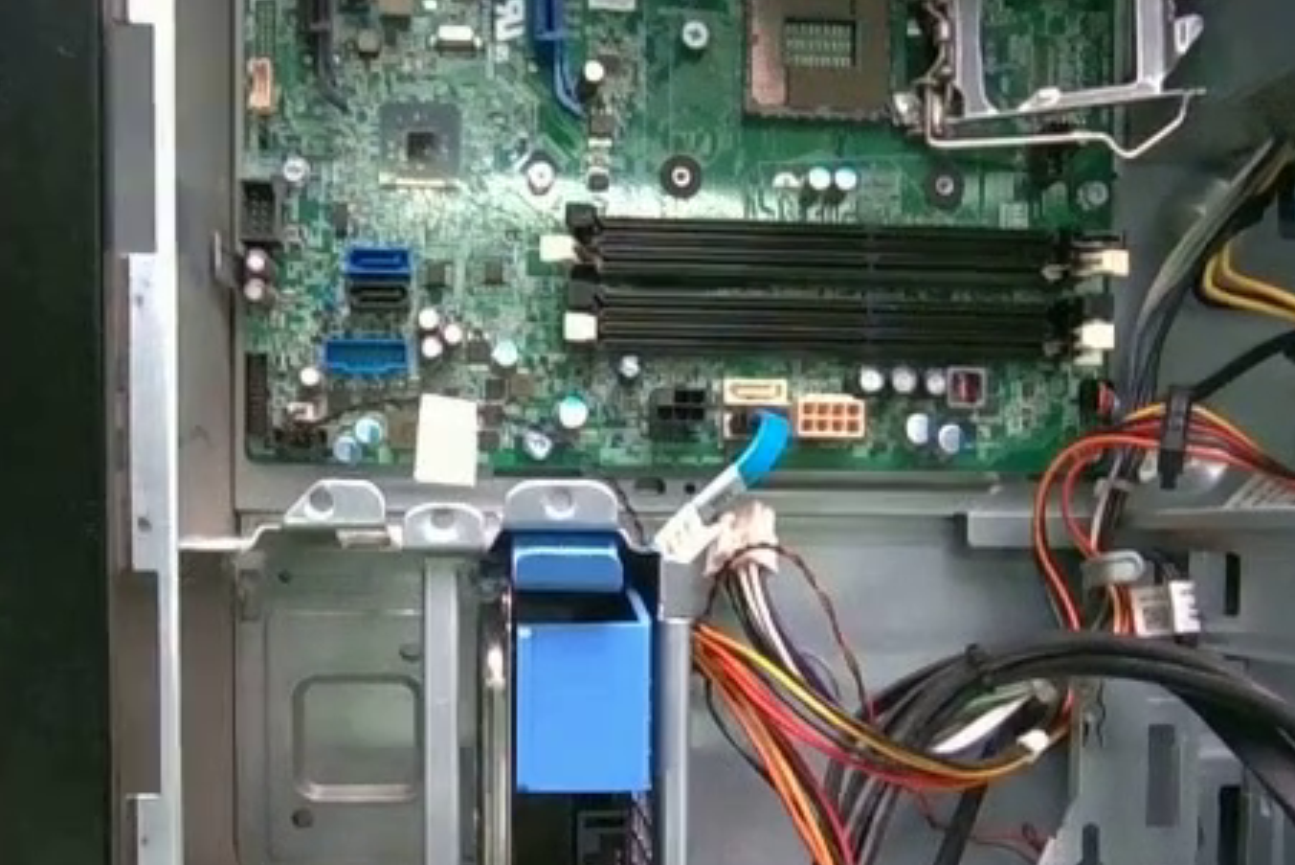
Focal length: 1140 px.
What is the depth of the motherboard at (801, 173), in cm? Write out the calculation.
Actual span ≈ 24.4 cm
Endpoints: (242, 173), (1112, 173)
Apparent span = 1112 − 242 = 870 px
Distance = focal length × actual span / apparent span = 1140 × 24.4 / 870 = 32.0 cm
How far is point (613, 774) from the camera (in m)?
0.177
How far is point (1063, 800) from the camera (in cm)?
34.1
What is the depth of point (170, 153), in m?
0.160
